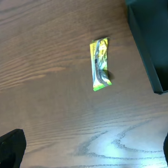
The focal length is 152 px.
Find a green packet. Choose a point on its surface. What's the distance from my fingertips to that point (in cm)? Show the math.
Where the fingertips would meet: at (92, 137), depth ≈ 9.5 cm
Green packet: at (100, 64), depth ≈ 35.0 cm
Forward = object depth - fingertip depth = 35.0 - 9.5 = 25.5 cm
Right of the fingertips ≈ 1.6 cm
Down from the fingertips ≈ -8.0 cm
Straight-line distance = √(forward² + right² + down²) = √(25.5² + 1.6² + (-8.0)²) = 26.8 cm
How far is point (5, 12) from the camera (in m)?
0.454
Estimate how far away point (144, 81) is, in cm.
35.1
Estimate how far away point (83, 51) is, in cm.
39.0
